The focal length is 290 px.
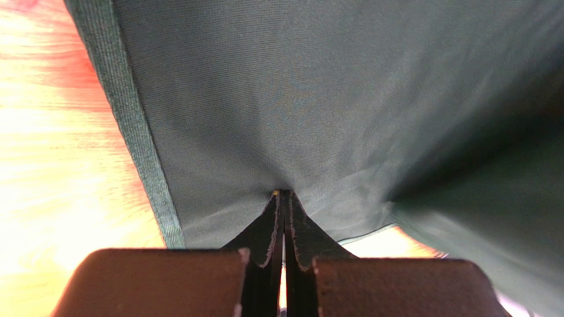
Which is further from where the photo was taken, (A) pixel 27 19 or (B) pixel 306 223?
(B) pixel 306 223

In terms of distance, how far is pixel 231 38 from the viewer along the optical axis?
0.088m

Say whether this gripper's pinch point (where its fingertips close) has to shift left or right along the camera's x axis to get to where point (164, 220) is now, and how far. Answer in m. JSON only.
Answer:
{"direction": "left", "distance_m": 0.055}

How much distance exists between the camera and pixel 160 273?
1.23 inches

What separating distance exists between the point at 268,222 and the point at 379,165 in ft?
0.336

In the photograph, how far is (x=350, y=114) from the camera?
5.33 inches

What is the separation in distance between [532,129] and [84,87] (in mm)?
249

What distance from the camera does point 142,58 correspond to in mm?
79

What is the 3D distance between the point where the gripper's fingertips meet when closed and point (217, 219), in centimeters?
3.7

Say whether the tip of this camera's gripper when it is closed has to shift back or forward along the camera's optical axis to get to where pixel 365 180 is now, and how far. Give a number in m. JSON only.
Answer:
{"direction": "forward", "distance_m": 0.033}

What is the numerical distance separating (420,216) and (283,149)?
0.459ft

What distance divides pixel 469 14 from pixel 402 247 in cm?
20.9

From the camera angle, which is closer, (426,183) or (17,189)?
(17,189)

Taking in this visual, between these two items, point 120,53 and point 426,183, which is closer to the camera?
point 120,53

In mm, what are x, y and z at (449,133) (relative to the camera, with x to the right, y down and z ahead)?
(102, -18, 178)

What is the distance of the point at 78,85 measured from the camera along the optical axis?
77mm

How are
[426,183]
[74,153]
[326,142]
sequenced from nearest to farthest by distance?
[74,153] < [326,142] < [426,183]

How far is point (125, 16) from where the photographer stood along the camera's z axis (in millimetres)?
71

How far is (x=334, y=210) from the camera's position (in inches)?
7.64

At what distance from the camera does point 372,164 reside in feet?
0.567

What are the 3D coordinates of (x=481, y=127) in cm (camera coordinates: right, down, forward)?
(12.6, -2.2, 18.2)

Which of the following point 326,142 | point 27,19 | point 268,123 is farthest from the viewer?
point 326,142

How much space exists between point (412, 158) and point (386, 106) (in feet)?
0.194

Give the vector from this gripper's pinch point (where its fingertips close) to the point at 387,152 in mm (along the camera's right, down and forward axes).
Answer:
(60, -24, 20)

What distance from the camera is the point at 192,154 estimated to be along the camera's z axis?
113 mm

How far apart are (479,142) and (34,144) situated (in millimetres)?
231

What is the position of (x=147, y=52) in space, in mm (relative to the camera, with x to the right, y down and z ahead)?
(-39, -30, 79)
